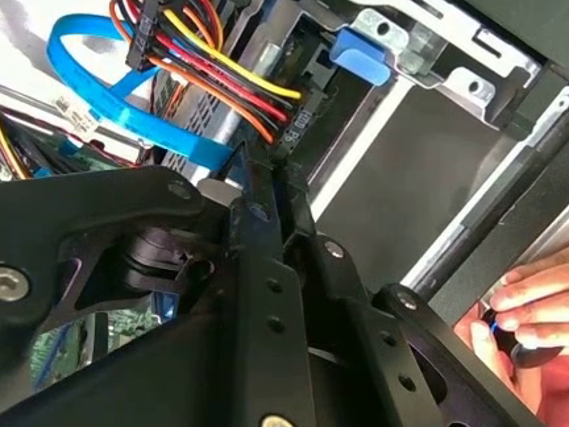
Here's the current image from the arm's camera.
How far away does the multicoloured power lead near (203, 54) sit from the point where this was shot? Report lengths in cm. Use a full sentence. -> The z-distance from the camera to the multicoloured power lead near (203, 54) is 14.1 centimetres.
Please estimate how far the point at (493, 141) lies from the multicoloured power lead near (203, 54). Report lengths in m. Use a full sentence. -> The actual distance between the point at (493, 141) and the multicoloured power lead near (203, 54) is close to 0.099 metres.
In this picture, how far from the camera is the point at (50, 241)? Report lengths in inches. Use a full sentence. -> The range from the camera to the point at (50, 241) is 3.2 inches.
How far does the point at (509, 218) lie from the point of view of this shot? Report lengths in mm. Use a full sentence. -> From the viewpoint of this photo, the point at (509, 218) is 172 millimetres away.
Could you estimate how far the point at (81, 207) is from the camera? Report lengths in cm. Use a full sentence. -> The distance from the camera to the point at (81, 207) is 9.1 centimetres.
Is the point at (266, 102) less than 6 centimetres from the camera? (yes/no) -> No
